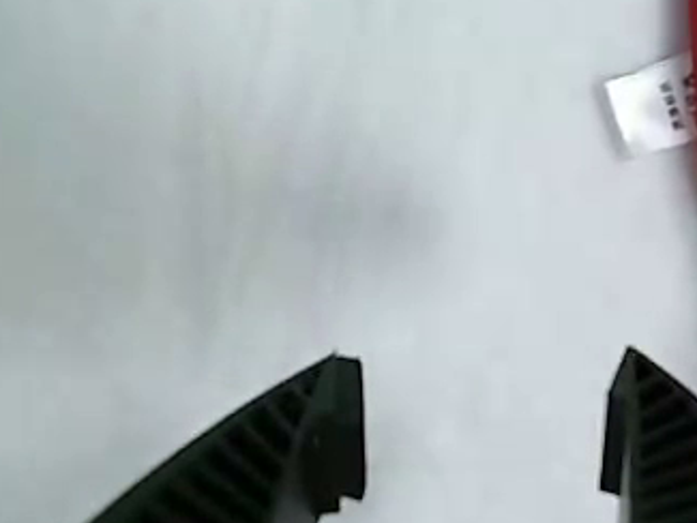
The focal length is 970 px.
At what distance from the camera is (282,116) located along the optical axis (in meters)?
0.179

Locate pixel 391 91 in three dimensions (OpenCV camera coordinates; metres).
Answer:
(0.008, -0.031, 0.178)

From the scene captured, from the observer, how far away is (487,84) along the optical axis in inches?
6.95

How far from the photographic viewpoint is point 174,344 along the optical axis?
17.9 cm

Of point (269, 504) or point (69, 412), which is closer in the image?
point (269, 504)

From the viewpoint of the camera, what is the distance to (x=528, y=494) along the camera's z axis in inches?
6.83

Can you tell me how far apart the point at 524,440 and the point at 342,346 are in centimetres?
3.7

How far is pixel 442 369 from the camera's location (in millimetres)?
175

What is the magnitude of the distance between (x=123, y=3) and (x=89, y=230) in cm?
4.3

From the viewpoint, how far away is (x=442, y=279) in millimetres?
176

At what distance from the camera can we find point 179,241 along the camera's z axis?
7.07 inches

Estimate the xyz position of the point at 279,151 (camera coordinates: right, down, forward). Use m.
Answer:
(-0.013, -0.020, 0.179)

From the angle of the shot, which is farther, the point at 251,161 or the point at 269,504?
the point at 251,161

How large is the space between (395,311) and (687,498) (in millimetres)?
84

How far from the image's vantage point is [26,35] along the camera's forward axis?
0.183 meters

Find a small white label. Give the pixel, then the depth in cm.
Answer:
(650, 108), 17.4 cm
